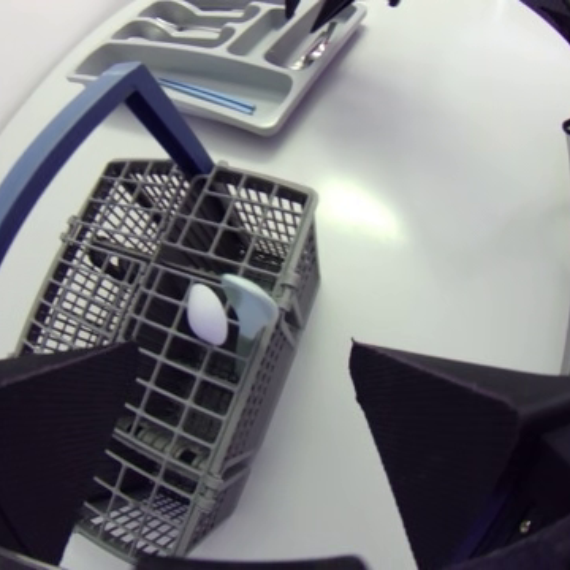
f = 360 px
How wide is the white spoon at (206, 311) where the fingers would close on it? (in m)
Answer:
My estimate is 0.018 metres.
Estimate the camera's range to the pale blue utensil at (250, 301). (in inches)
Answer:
About 5.4 inches from the camera.
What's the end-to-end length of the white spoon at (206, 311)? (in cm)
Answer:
Probably 2.8 centimetres.
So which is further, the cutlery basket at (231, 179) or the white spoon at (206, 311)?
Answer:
It would be the cutlery basket.
